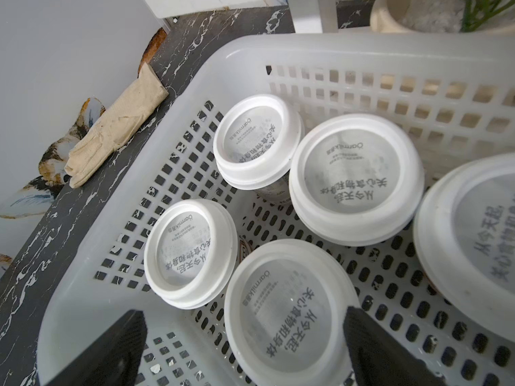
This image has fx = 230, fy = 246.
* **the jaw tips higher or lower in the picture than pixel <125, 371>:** higher
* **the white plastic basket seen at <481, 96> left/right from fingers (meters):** 0.11 to the right
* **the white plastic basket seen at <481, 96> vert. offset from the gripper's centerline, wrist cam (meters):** 0.08 up
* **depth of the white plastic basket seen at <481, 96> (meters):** 0.11
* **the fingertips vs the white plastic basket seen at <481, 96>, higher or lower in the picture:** lower
